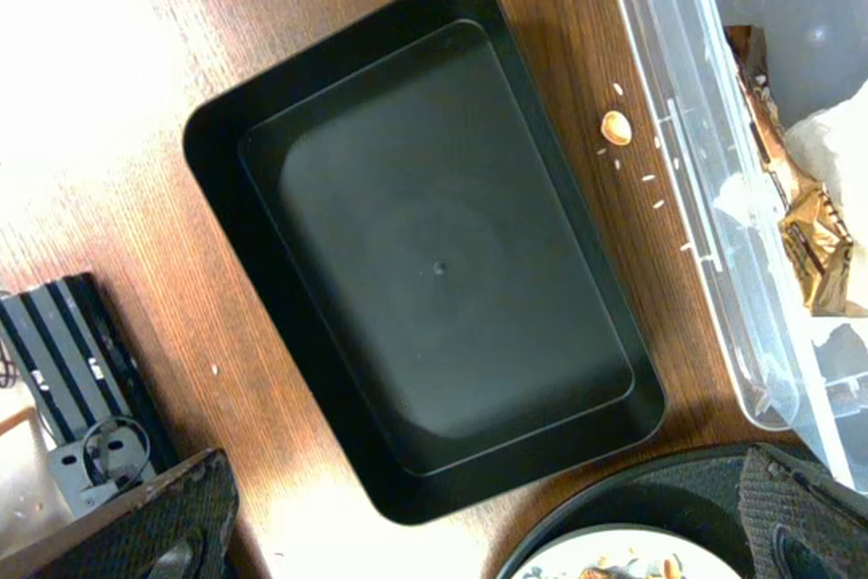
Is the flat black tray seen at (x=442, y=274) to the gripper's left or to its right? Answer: That's left.
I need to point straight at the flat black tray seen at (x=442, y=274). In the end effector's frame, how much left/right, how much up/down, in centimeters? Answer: The sideways and vertical offset from the gripper's axis to the flat black tray seen at (x=442, y=274) is 3.0 centimetres left and 6.2 centimetres down.
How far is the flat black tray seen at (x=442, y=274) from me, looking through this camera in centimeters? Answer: The flat black tray seen at (x=442, y=274) sits about 32.5 centimetres away.
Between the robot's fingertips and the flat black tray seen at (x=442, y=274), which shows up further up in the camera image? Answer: The flat black tray seen at (x=442, y=274) is further up in the camera image.
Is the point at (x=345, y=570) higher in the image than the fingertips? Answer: No.
